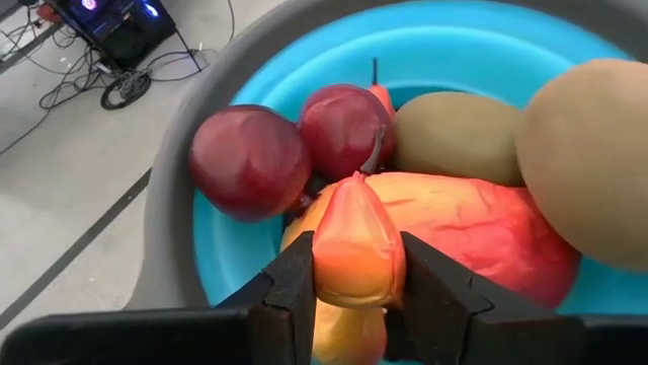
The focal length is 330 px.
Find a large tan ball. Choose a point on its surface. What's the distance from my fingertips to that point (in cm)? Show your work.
Where the fingertips would meet: pixel (356, 243), depth ≈ 11.0 cm
Large tan ball: pixel (581, 138), depth ≈ 9.4 cm
Ahead = object depth − fingertip depth = 9.4 − 11.0 = -1.6 cm
Right of the fingertips ≈ 6.4 cm
Down from the fingertips ≈ -3.3 cm
Total distance = √(ahead² + right² + down²) = √((-1.6)² + 6.4² + (-3.3)²) = 7.4 cm
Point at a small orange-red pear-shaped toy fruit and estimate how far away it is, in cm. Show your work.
Location: (358, 249)
Edges: (354, 173), (361, 306)
Apparent span = √((361 − 354)² + (306 − 173)²) = 133 px
Physical span ≈ 3.9 cm
Distance = focal length × physical span ÷ apparent span = 330 × 3.9 ÷ 133 = 9.7 cm
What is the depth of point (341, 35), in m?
0.170
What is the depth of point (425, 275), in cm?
8.0
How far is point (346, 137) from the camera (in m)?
0.139
